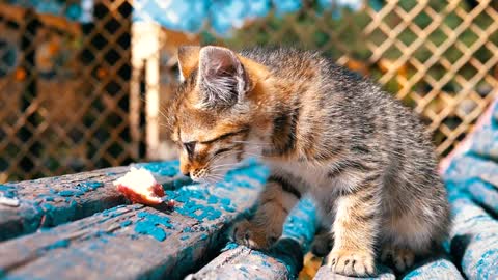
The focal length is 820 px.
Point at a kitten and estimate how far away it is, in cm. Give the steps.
Pixel: (312, 151)
Opposite edges: (180, 68), (447, 232)
Span in pixels = √((447 − 180)² + (232 − 68)²) = 313 px
Real span ≈ 21.8 cm
Distance from the camera = focal length × real span / span in pixels = 820 × 21.8 / 313 = 57.1 cm
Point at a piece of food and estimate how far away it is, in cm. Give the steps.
Pixel: (140, 187)
Opposite edges: (118, 178), (162, 199)
Span in pixels = √((162 − 118)² + (199 − 178)²) = 49 px
Real span ≈ 3.1 cm
Distance from the camera = focal length × real span / span in pixels = 820 × 3.1 / 49 = 51.9 cm
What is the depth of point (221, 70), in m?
0.549
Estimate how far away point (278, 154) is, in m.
0.566
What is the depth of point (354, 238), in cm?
55.3
